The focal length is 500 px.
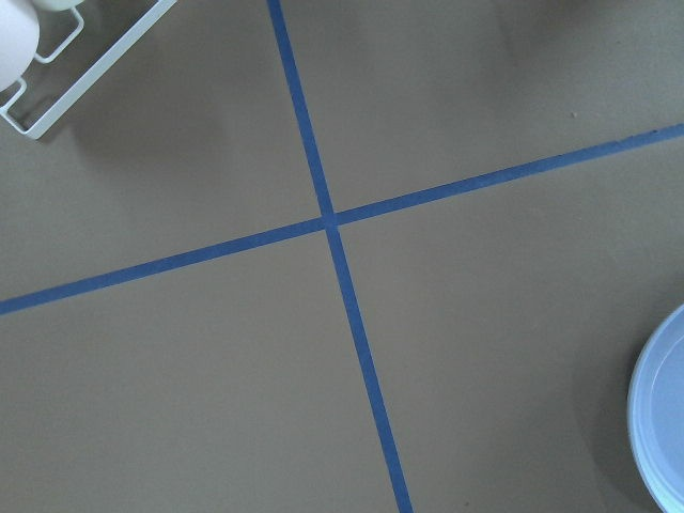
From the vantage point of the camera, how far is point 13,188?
0.380 m

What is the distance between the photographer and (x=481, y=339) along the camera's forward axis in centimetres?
37.7

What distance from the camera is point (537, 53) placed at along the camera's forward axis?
1.290 ft

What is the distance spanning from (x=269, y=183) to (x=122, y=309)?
14.6 centimetres

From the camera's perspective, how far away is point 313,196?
0.383 metres

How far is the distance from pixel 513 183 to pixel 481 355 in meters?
0.135

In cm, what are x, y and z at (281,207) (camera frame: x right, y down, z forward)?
(-4.7, -4.0, 38.2)

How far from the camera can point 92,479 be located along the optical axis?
366 millimetres

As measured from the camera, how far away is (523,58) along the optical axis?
393 mm

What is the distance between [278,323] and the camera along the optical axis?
1.233 feet

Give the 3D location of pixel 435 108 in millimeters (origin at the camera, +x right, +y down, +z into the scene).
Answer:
(73, -118, 389)

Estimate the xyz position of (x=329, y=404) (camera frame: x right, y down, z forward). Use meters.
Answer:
(-0.010, 0.109, 0.372)

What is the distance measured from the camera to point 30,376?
0.370 m

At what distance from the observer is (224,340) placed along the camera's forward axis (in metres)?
0.374

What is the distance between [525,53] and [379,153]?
14.1 centimetres

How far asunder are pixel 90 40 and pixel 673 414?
53.3 cm

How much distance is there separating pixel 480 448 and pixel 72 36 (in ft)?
1.457

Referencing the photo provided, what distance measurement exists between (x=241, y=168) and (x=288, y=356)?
14.8cm
